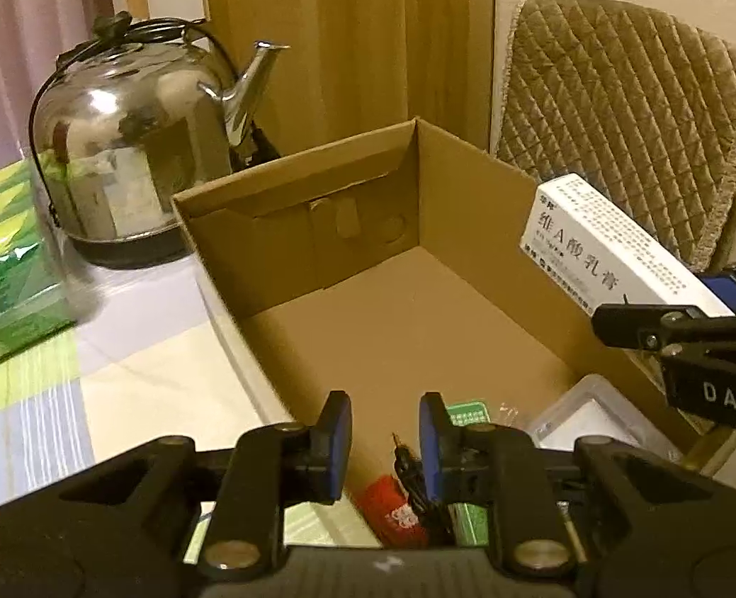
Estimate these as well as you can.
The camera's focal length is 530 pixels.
- larger camera distance the spot at (661, 57) or the spot at (80, 176): the spot at (661, 57)
- camera range to the spot at (603, 319): 20 centimeters
- the spot at (33, 355) distance to camera: 41 centimeters
- measured depth of the spot at (642, 504): 7 centimeters
